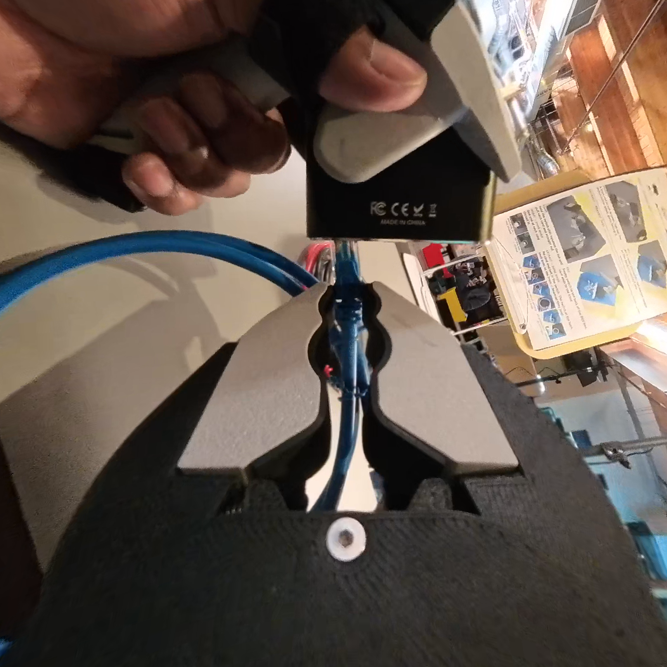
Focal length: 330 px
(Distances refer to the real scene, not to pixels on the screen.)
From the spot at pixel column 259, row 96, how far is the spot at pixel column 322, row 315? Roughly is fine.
8 centimetres.
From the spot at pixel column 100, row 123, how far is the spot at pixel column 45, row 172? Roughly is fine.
3 centimetres.
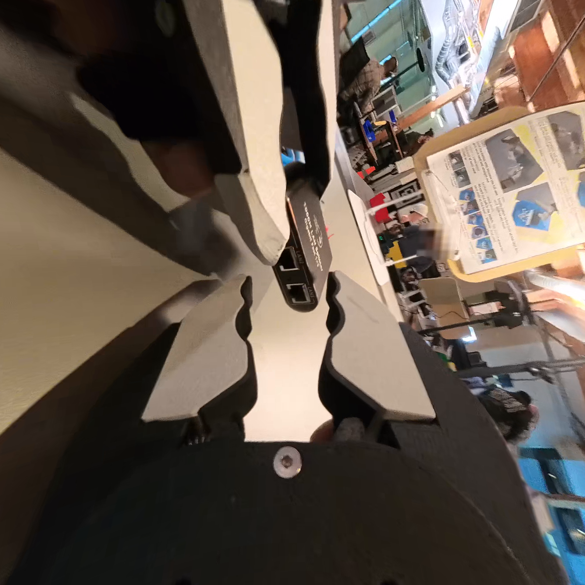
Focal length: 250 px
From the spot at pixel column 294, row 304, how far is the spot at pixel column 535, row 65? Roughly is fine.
630 centimetres.
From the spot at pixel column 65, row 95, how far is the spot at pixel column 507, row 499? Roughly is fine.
20 centimetres.
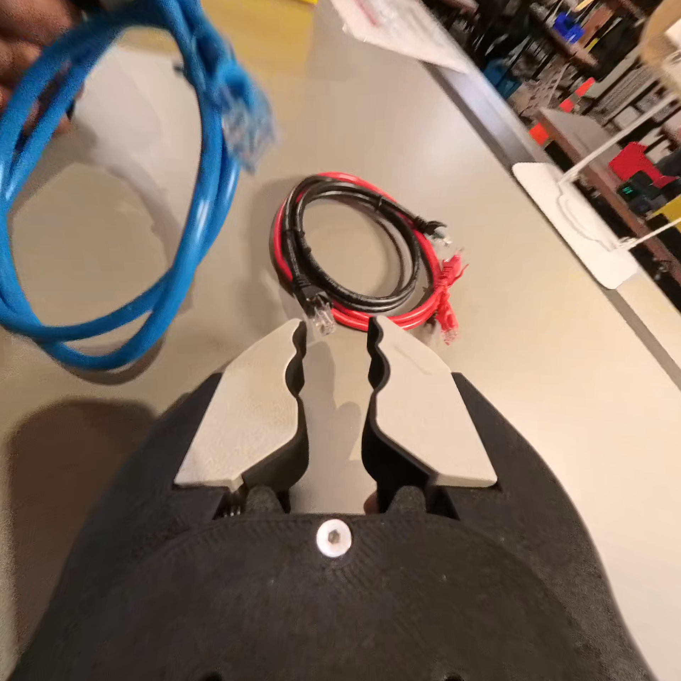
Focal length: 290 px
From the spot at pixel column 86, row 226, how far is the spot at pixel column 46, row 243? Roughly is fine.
2 centimetres.
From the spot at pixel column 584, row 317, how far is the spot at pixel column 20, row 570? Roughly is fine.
47 centimetres.
